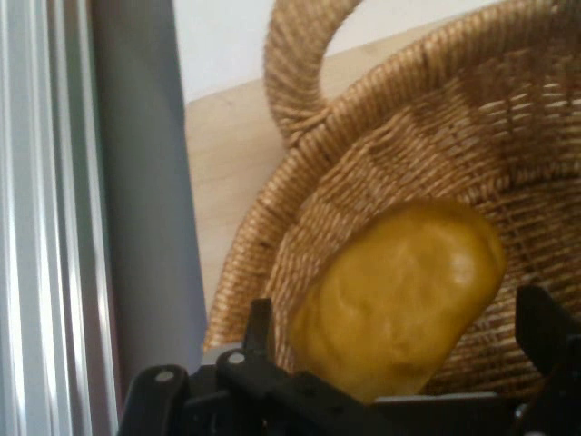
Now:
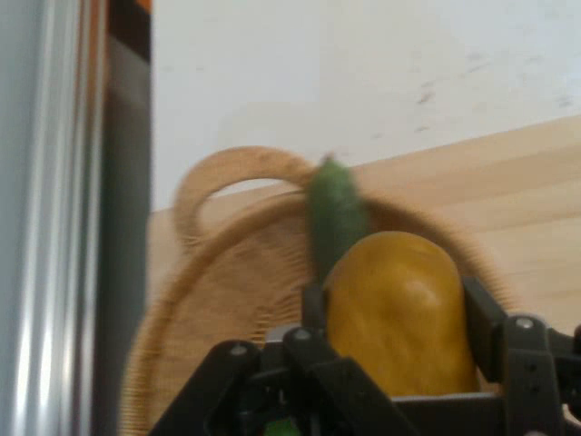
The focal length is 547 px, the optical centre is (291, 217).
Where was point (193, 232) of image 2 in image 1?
[310, 101]
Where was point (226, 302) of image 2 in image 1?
[344, 236]
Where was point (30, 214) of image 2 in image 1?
[1, 128]
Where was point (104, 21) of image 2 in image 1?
out of view
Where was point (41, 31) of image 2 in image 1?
out of view
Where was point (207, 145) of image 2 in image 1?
out of view
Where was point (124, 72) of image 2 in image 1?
out of view
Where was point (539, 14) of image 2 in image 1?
out of view
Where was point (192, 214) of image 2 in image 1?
[317, 54]
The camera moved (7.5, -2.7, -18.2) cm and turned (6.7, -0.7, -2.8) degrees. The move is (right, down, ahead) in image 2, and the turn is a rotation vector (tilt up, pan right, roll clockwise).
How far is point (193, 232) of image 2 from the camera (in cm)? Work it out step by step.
Match in image 1: (310, 101)
Lens distortion: small
Without the rotation = (310, 101) rotated by (-6.7, 0.7, 2.8) degrees = (320, 168)
Shift in x = 320 - 193 = 127 px
Pixels from centre = 320 - 291 = 29 px
Depth = (focal length · move right - pixels from centre · move ahead) / shift = (547 · 7.5 - 29 · (-18.2)) / 127 = (4102.5 - (-527.8)) / 127 = 4630.3 / 127 = 36.5 cm
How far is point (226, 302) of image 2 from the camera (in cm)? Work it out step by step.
Match in image 1: (344, 236)
Lens distortion: small
Without the rotation = (344, 236) rotated by (-6.7, 0.7, 2.8) degrees = (349, 303)
Shift in x = 349 - 226 = 123 px
Pixels from centre = 349 - 291 = 58 px
Depth = (focal length · move right - pixels from centre · move ahead) / shift = (547 · 7.5 - 58 · (-18.2)) / 123 = (4102.5 - (-1055.6)) / 123 = 5158.1 / 123 = 41.9 cm
